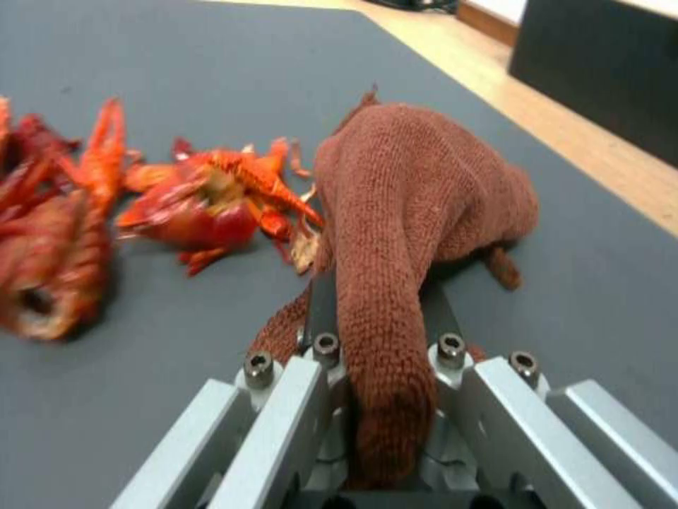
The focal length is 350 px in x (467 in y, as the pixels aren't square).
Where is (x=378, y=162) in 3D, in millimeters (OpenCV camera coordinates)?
(12, -23, 112)

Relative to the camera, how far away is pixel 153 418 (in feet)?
0.341

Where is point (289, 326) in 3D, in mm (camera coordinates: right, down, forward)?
(-17, 17, 113)

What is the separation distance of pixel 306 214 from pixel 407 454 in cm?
11.0

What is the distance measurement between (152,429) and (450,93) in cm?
32.7

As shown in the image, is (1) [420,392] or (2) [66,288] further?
(2) [66,288]

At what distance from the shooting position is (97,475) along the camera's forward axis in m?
0.092

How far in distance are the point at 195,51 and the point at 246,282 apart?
226 millimetres

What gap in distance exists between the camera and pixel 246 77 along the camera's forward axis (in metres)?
0.279

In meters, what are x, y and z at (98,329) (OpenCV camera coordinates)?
(-0.085, 0.019, 0.120)

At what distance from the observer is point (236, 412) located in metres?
0.075

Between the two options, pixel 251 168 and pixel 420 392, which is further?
pixel 251 168

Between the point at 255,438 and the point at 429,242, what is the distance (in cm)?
7.3

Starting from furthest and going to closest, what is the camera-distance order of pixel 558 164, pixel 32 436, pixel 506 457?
pixel 558 164 > pixel 32 436 > pixel 506 457

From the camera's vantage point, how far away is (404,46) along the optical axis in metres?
0.413

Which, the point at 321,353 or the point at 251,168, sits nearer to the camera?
the point at 321,353

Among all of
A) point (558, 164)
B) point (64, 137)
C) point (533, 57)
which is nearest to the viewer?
point (64, 137)

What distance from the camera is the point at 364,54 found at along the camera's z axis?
0.368m

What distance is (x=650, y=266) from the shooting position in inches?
7.98

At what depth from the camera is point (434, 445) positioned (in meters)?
0.088

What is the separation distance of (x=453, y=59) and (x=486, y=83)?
0.193 feet

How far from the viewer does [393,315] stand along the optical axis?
86 millimetres

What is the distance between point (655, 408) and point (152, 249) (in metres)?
0.214
